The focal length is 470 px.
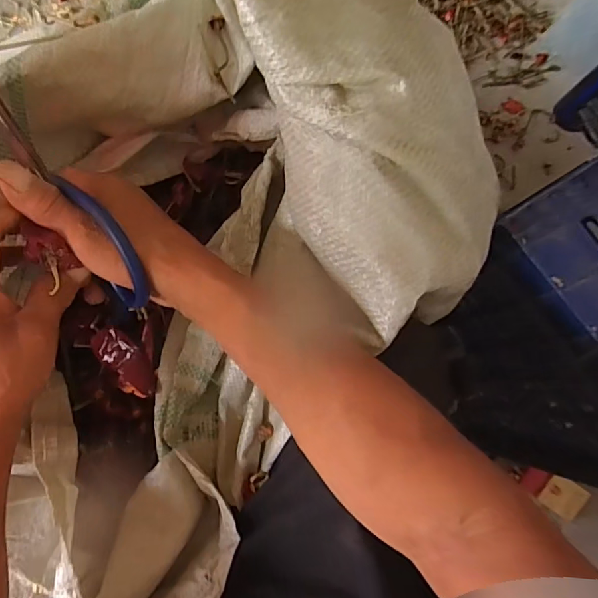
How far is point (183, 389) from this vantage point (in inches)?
14.81

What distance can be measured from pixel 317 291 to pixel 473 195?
0.130m

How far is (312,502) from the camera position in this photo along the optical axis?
348 millimetres

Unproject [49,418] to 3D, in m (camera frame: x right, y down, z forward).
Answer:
(-0.221, 0.106, 0.378)

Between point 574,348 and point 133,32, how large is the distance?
0.424m

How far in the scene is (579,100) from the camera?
86.7 centimetres

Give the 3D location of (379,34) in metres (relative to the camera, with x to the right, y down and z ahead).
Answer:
(0.044, -0.159, 0.291)

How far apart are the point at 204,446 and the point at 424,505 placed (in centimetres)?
20.1

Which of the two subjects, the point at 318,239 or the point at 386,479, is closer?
the point at 386,479

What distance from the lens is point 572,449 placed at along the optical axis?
558 mm

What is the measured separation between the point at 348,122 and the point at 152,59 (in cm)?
16.0

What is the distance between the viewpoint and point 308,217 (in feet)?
1.025

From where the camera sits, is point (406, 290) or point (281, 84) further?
point (406, 290)

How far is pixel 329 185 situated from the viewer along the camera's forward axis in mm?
298

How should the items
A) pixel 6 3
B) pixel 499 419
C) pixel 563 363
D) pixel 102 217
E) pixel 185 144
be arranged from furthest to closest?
pixel 6 3
pixel 499 419
pixel 563 363
pixel 185 144
pixel 102 217

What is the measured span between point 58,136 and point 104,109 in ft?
0.233

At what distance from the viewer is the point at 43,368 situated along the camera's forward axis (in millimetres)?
268

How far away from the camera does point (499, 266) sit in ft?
1.460

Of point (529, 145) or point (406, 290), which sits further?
point (529, 145)

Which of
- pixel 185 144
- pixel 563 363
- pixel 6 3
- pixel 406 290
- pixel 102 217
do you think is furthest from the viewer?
pixel 6 3

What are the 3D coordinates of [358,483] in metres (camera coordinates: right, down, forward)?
(0.031, 0.110, 0.287)

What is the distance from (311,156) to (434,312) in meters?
0.198

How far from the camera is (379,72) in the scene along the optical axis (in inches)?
10.95
